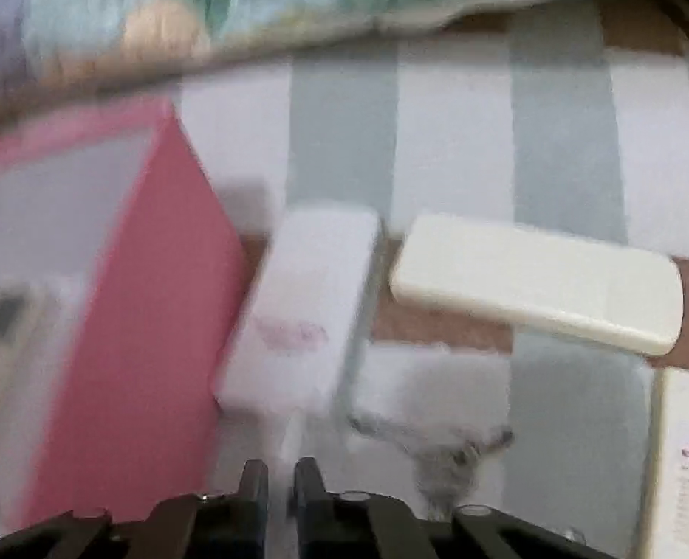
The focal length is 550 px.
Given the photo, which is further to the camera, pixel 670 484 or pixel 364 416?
pixel 364 416

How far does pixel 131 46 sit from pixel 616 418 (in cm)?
31.2

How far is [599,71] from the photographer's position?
0.293m

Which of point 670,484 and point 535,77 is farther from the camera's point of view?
point 535,77

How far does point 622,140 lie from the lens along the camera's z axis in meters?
0.284

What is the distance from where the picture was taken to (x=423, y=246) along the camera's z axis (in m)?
0.269

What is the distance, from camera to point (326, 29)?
28.2 cm

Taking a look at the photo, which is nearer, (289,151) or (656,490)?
(656,490)

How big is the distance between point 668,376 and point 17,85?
380 millimetres

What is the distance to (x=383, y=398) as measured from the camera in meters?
0.236

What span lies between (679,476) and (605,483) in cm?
3.2

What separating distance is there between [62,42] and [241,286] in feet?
0.582

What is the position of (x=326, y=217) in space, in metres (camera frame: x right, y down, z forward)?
(-0.009, -0.033, 0.290)

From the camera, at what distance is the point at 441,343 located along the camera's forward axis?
24.9 centimetres

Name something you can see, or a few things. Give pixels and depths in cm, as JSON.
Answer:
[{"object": "long cream slab", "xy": [537, 288], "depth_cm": 24.2}, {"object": "striped cloth", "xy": [456, 133], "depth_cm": 30.7}]

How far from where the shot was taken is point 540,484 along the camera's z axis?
0.200 m

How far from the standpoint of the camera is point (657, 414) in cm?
19.8

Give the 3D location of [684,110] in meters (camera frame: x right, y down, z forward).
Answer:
(0.207, -0.107, 0.276)
